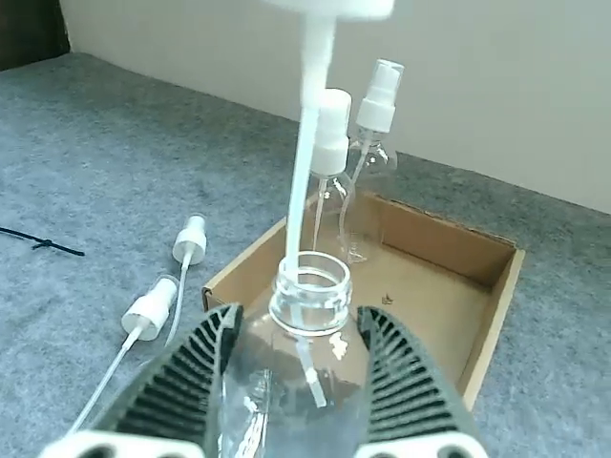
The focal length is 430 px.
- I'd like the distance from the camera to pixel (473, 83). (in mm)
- 412 mm.
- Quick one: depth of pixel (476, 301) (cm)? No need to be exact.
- 30 cm.
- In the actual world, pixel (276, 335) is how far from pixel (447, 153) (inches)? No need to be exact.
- 16 in.
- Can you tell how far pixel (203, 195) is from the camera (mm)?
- 391 mm.
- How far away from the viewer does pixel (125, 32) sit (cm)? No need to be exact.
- 60 cm.
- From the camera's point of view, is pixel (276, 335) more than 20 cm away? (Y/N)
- N.
